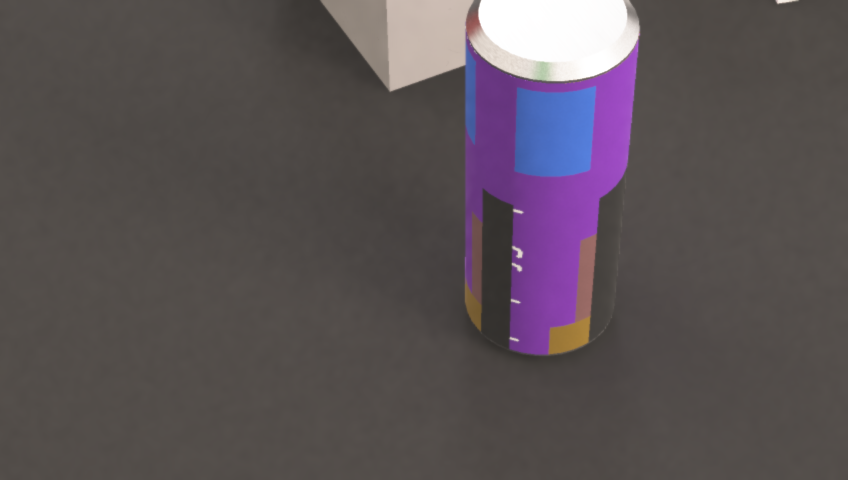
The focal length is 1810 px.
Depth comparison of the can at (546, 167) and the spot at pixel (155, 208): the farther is the spot at pixel (155, 208).
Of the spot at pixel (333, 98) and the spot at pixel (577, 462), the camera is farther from the spot at pixel (333, 98).
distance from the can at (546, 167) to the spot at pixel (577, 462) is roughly 0.10 metres
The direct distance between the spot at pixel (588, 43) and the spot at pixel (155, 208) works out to 0.21 metres.
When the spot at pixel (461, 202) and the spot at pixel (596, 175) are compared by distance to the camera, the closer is the spot at pixel (596, 175).
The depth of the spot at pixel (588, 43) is 0.54 metres.
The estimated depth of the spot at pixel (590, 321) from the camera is 0.62 metres.
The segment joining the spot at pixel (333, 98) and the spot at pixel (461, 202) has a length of 0.08 metres.
